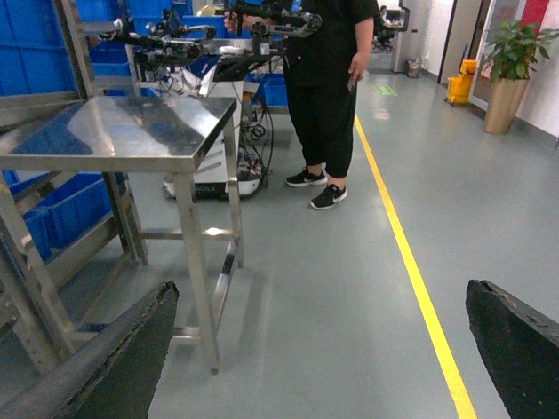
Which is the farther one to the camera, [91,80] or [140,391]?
[91,80]

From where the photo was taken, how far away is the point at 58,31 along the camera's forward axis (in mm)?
1295

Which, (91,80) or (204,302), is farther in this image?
(91,80)

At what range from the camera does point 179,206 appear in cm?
85.9

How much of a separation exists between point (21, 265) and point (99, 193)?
0.673 meters

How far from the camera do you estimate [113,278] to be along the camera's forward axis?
5.144 feet

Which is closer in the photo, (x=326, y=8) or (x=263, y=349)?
(x=263, y=349)

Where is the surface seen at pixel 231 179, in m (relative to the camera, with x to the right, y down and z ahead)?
(-0.197, -0.123, 1.468)

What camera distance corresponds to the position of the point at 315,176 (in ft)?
8.077

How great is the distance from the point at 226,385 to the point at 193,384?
109 mm

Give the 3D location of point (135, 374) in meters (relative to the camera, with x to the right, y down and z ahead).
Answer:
(-0.031, 0.036, 0.077)

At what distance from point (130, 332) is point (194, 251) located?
0.869m

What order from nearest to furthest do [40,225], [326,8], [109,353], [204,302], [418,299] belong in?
[109,353], [204,302], [40,225], [418,299], [326,8]

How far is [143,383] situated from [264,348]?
1296 millimetres

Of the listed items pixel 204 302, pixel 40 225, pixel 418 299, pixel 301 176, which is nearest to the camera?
pixel 204 302

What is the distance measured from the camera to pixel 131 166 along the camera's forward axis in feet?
2.634

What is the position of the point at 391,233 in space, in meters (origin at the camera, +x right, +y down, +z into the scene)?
(0.624, 0.131, 1.975)

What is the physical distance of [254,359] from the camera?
1.246 metres

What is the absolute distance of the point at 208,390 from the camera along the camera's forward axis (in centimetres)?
114.5

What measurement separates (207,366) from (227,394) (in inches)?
5.26

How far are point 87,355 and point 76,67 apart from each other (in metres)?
1.509

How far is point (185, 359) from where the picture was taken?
1.252 m

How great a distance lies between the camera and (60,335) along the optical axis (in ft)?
3.715
